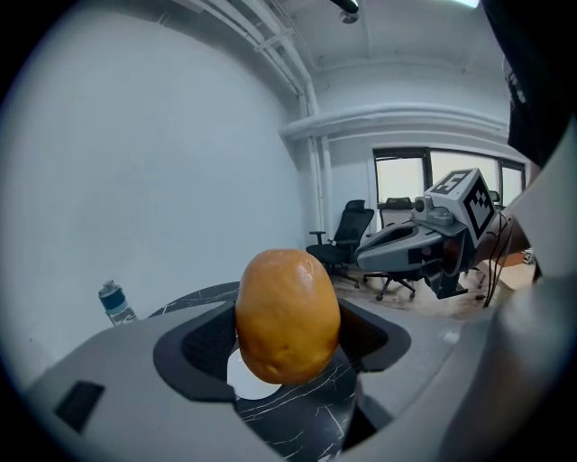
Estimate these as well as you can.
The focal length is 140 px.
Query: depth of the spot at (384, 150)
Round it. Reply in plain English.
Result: Relative to the camera, the spot at (384, 150) sits at a depth of 67 in.
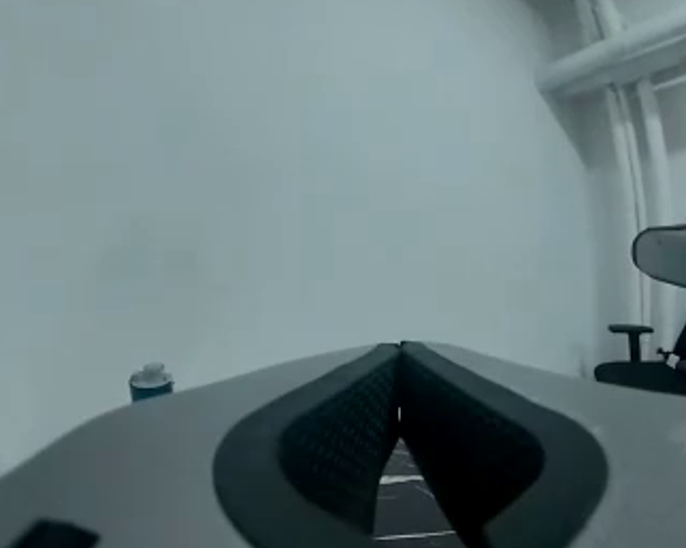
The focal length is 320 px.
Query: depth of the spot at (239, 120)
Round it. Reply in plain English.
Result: Relative to the camera, the spot at (239, 120) sits at a depth of 32 in.
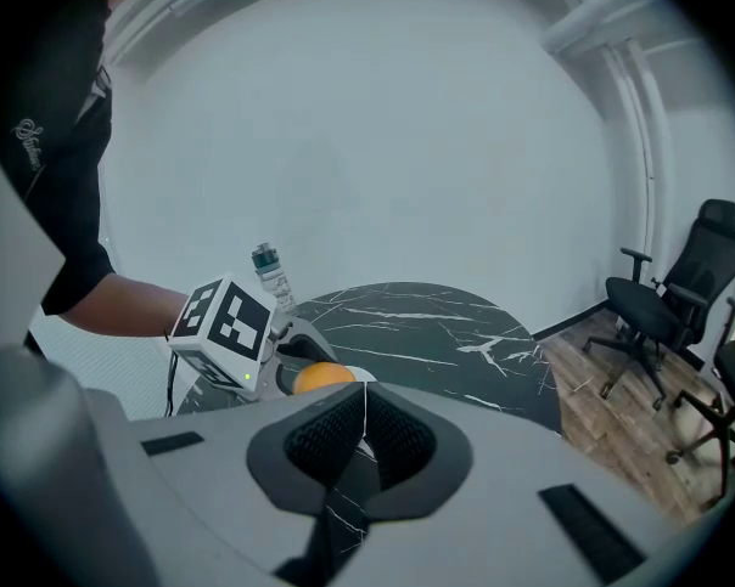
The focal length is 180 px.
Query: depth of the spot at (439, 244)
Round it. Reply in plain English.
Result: Relative to the camera, the spot at (439, 244) sits at a depth of 30 in.
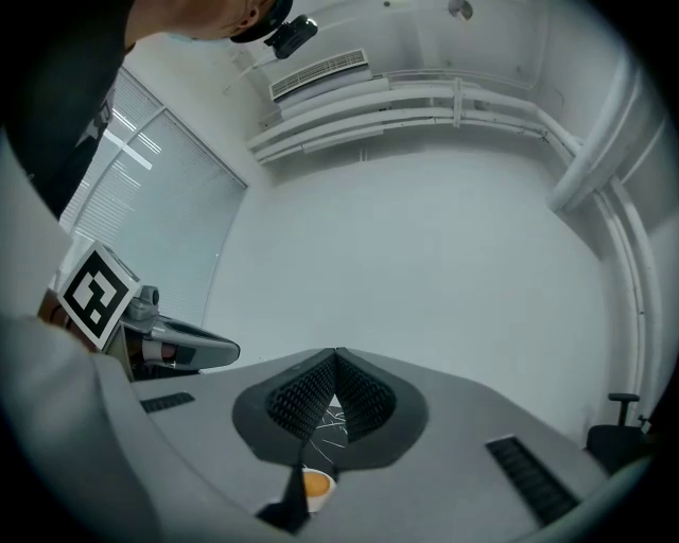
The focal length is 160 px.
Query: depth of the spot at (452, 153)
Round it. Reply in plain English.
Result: Relative to the camera, the spot at (452, 153) sits at a depth of 44 in.
